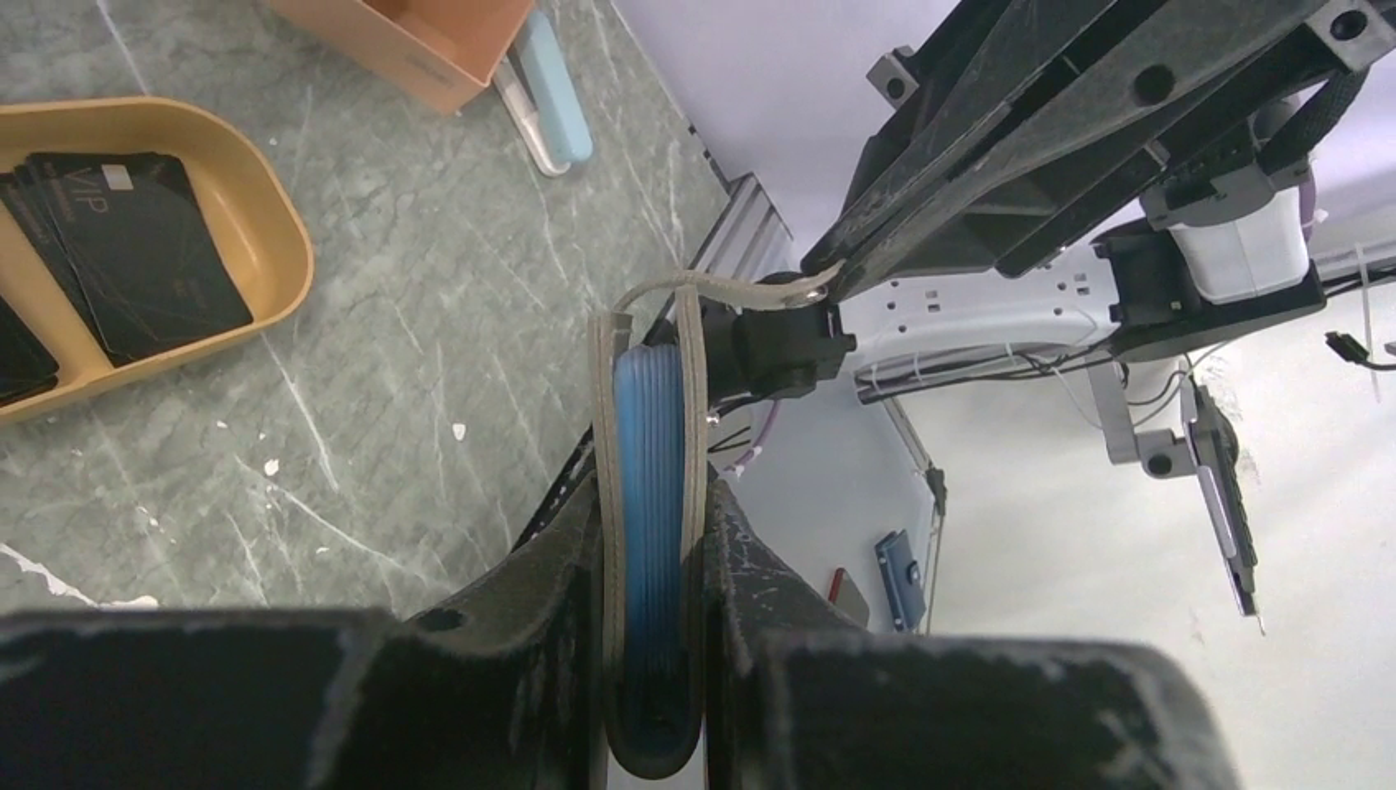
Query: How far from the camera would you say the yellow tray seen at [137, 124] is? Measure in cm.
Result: 29.8
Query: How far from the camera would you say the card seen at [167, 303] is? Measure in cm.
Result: 30.8
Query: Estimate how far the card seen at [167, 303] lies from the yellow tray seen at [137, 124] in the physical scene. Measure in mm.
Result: 76
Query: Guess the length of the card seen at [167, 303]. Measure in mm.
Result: 86
